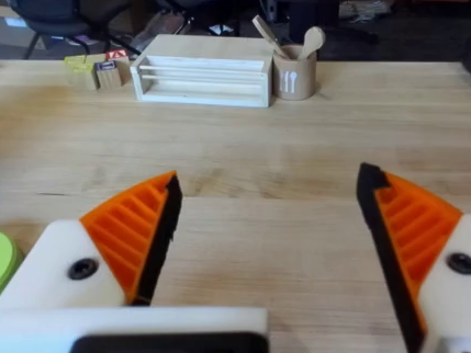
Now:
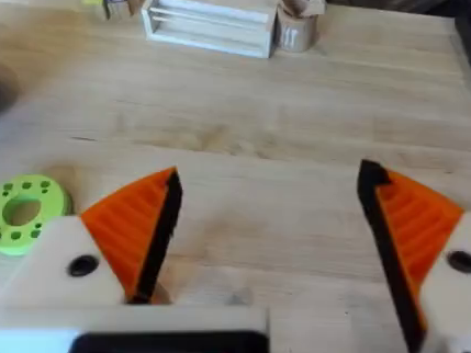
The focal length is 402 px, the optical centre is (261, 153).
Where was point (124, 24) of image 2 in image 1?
[115, 92]
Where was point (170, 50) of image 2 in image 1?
[161, 109]
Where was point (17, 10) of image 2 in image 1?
[4, 89]
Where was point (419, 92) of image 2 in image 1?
[443, 123]
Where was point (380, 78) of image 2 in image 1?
[395, 114]
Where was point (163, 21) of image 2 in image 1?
[153, 81]
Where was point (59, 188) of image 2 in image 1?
[9, 241]
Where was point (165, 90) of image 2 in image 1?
[153, 142]
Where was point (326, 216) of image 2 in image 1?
[361, 256]
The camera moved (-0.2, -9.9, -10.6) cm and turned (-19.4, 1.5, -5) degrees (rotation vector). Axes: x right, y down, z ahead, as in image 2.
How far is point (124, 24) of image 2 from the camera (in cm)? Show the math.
In image 1: (115, 92)
Lens distortion: small
Corrected for the turn = (115, 92) rotated by (19.4, -1.5, 5) degrees = (97, -78)
Disparity in y = -78 - 24 = -102 px
Pixels from centre = -78 - 153 = -231 px
Depth = (focal length × move down - pixels from centre × move ahead) / disparity = (402 × (-9.9) - (-231) × (-10.6)) / (-102) = (-3979.8 - 2448.6) / (-102) = -6428.4 / (-102) = 63.0 cm
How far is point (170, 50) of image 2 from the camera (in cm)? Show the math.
In image 1: (161, 109)
Lens distortion: small
Corrected for the turn = (161, 109) rotated by (19.4, -1.5, 5) degrees = (149, -51)
Disparity in y = -51 - 50 = -101 px
Pixels from centre = -51 - 153 = -204 px
Depth = (focal length × move down - pixels from centre × move ahead) / disparity = (402 × (-9.9) - (-204) × (-10.6)) / (-101) = (-3979.8 - 2162.4) / (-101) = -6142.2 / (-101) = 60.8 cm
